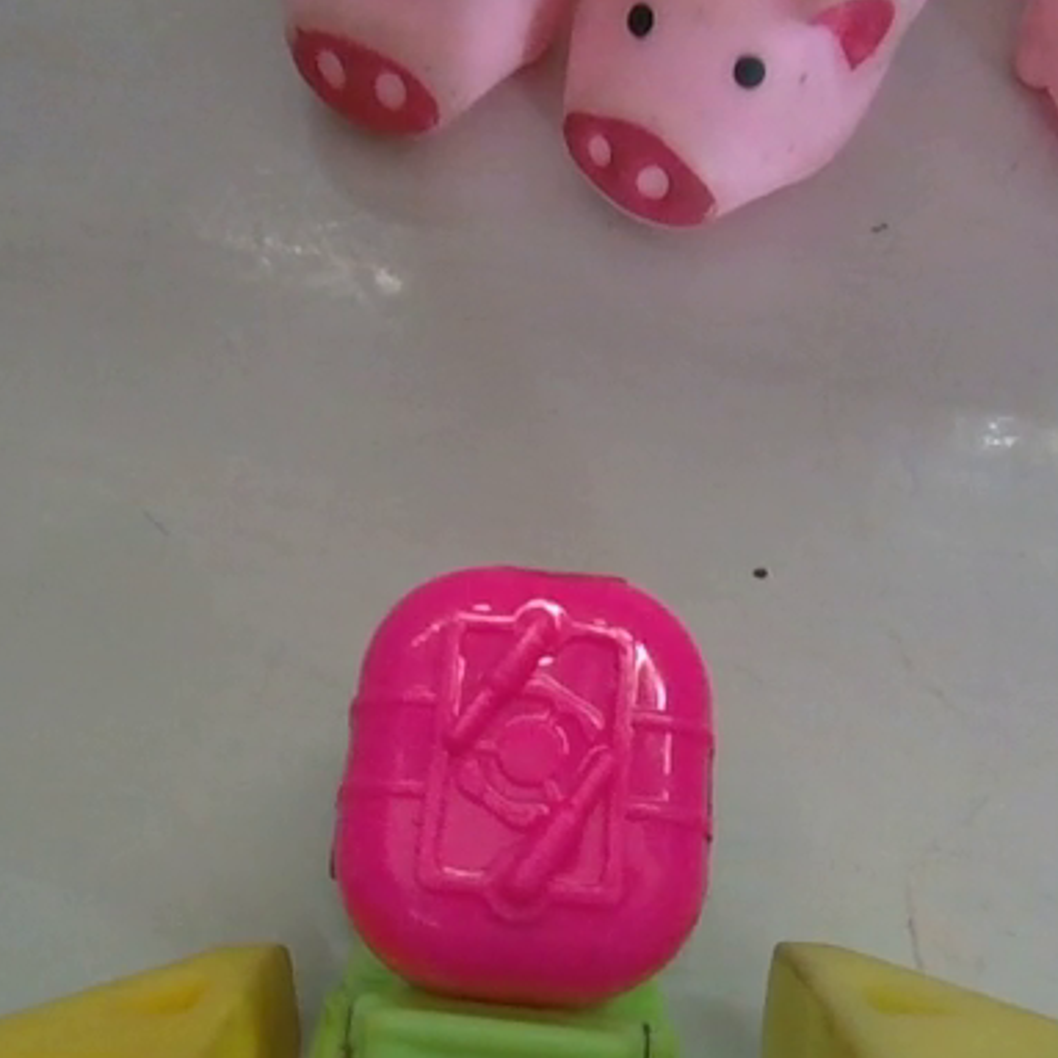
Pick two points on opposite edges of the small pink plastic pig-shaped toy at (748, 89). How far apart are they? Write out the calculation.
True span ≈ 3.0 cm
Edge pixels: (567, 89), (877, 89)
Apparent span = 877 − 567 = 310 px
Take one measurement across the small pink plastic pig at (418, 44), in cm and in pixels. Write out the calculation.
True span ≈ 2.7 cm
Edge pixels: (291, 44), (551, 44)
Apparent span = 551 − 291 = 260 px
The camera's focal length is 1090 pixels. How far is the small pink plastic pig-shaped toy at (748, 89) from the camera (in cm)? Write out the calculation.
Depth = focal length × true span ÷ apparent span = 1090 × 3.0 ÷ 310 = 10.5 cm
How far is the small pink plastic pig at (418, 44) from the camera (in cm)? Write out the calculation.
Depth = focal length × true span ÷ apparent span = 1090 × 2.7 ÷ 260 = 11.3 cm
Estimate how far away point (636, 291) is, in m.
0.12
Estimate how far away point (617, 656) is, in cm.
7.6
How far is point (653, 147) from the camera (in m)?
0.10
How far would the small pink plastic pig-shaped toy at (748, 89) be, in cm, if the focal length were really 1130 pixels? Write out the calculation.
Depth = focal length × true span ÷ apparent span = 1130 × 3.0 ÷ 310 = 10.9 cm
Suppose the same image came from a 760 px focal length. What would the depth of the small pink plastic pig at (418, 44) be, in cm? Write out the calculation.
Depth = focal length × true span ÷ apparent span = 760 × 2.7 ÷ 260 = 7.9 cm
